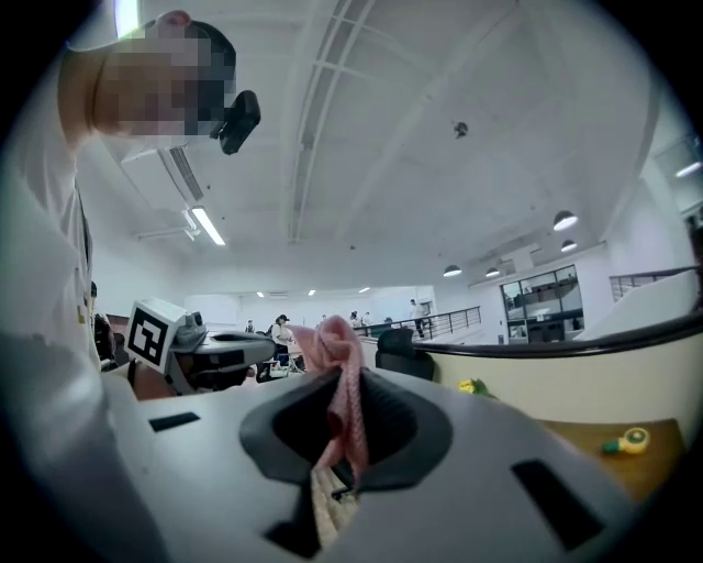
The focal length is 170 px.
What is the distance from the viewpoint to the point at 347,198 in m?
3.112

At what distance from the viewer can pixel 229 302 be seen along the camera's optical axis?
4.098 meters

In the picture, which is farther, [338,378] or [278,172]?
[278,172]

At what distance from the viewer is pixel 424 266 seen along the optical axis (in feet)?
16.593

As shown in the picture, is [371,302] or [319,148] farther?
[371,302]

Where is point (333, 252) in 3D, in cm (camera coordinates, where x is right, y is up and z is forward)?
(-52.1, 83.0, 435.5)

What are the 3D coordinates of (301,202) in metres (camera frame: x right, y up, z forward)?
(-0.979, 1.537, 2.908)

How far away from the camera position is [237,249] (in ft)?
12.369

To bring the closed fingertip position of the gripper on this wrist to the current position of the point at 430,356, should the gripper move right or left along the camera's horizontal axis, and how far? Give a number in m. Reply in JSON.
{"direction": "right", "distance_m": 0.448}

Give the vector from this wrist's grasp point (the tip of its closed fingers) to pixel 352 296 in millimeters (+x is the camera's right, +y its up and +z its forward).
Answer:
(-22, -359, 5187)

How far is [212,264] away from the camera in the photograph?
3561 mm

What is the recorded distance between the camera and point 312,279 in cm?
414.5

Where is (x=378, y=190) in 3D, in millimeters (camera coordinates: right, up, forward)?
(492, 1794, 2948)

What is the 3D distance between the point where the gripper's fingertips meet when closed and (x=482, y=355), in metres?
0.881

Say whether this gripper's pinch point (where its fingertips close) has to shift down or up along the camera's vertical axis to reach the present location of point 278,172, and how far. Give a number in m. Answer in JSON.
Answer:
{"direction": "up", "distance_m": 1.795}

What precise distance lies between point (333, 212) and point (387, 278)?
2324 millimetres

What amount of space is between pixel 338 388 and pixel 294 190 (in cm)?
312.8

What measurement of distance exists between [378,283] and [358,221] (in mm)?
1754

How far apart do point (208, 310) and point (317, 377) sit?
5698mm

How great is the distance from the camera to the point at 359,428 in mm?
84

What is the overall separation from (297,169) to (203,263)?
11.739 ft

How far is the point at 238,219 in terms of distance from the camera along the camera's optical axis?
2.945 m

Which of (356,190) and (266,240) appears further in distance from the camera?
(266,240)

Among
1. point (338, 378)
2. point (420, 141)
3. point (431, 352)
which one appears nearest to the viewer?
point (338, 378)

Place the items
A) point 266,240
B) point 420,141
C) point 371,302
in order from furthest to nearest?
point 371,302 → point 266,240 → point 420,141

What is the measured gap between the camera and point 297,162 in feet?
6.479

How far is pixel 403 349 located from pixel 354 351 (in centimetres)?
103.1
